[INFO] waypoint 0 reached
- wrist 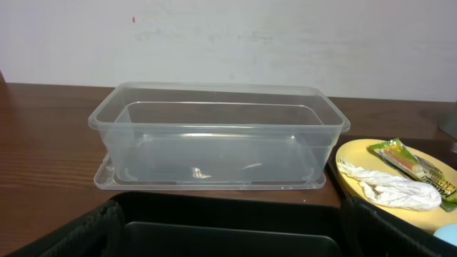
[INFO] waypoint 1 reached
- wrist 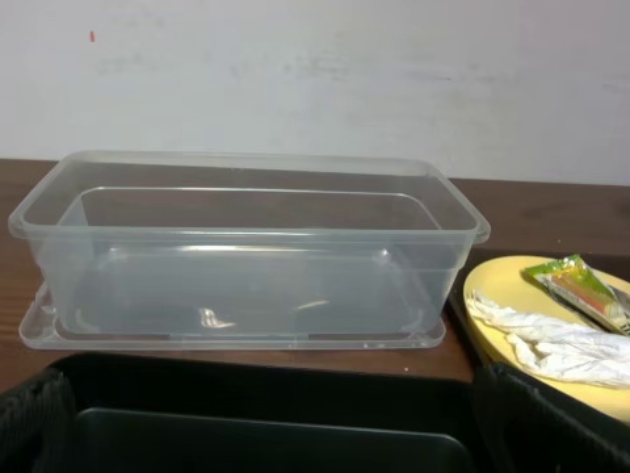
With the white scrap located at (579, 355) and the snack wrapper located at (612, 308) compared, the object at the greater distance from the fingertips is the snack wrapper.
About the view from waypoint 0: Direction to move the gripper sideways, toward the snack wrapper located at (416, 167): right.
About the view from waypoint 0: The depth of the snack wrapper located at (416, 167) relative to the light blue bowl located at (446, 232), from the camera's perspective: farther.
